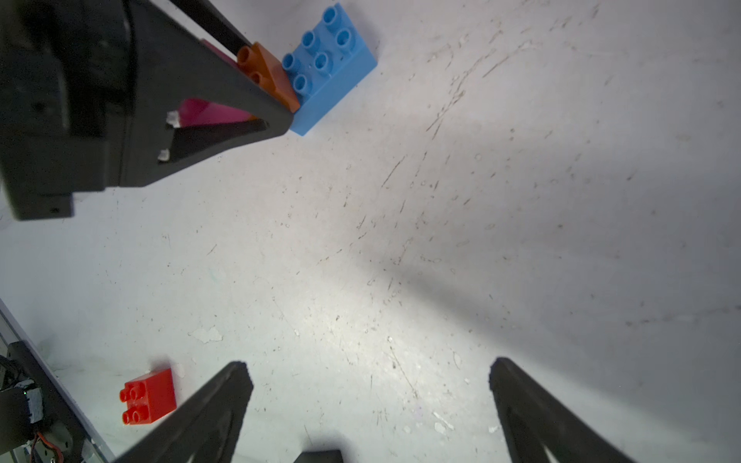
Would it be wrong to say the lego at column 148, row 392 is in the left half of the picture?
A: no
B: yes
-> A
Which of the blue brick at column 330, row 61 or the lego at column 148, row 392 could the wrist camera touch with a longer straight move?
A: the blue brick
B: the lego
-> B
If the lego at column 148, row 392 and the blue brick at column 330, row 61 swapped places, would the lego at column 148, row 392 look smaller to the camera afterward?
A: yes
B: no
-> B
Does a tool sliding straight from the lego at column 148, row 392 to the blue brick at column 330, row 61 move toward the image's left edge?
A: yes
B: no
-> B
